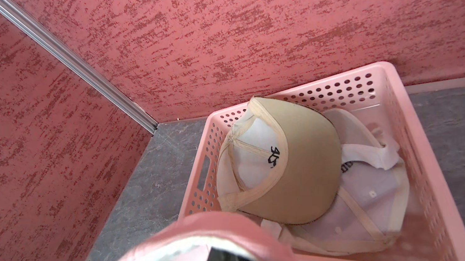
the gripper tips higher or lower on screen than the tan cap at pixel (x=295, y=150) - lower
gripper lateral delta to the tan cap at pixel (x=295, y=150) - right: 10.6 cm
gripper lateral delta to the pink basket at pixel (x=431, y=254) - right: 21.8 cm
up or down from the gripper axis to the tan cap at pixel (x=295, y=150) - down
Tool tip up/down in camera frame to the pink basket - down
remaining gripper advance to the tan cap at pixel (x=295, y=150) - 22.2 cm
